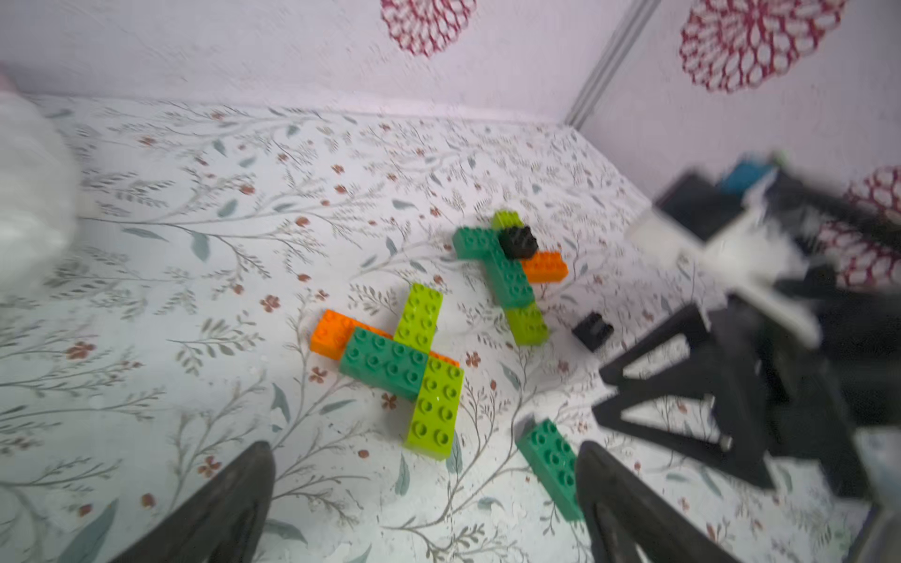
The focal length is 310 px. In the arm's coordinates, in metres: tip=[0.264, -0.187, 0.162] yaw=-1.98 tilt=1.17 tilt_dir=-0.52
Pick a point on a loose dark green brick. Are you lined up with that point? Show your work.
Loose dark green brick: at (550, 464)
Where the gripper would land, going straight down: (365, 511)
Offset right in the image ≈ 0.140 m
Offset up in the image ≈ 0.031 m
Image right, in the arm's axes = (cos(yaw), sin(yaw)) = (cos(-1.98), sin(-1.98)) = (-0.398, -0.917)
Image up, in the arm's axes = (-sin(yaw), cos(yaw)) = (0.917, -0.398)
Move = offset right * image right + offset up * image up = 0.140 * (-0.398, -0.917) + 0.031 * (0.917, -0.398) = (-0.027, -0.141) m
New position = tip + move = (0.264, -0.187) + (-0.027, -0.141) = (0.237, -0.328) m
Distance to move = sqrt((-0.027)^2 + (-0.141)^2) = 0.144 m
Lined up (within 0.02 m)? 0.144 >= 0.02, so no
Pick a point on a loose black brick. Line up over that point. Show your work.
Loose black brick: at (592, 331)
Where the gripper would land, going straight down: (365, 511)
Offset right in the image ≈ 0.229 m
Offset up in the image ≈ 0.159 m
Image right, in the arm's axes = (cos(yaw), sin(yaw)) = (cos(-1.98), sin(-1.98)) = (-0.398, -0.917)
Image up, in the arm's axes = (-sin(yaw), cos(yaw)) = (0.917, -0.398)
Move = offset right * image right + offset up * image up = 0.229 * (-0.398, -0.917) + 0.159 * (0.917, -0.398) = (0.055, -0.273) m
New position = tip + move = (0.264, -0.187) + (0.055, -0.273) = (0.319, -0.460) m
Distance to move = sqrt(0.055^2 + (-0.273)^2) = 0.278 m
Lined up before moving (within 0.02 m)? 0.278 >= 0.02, so no
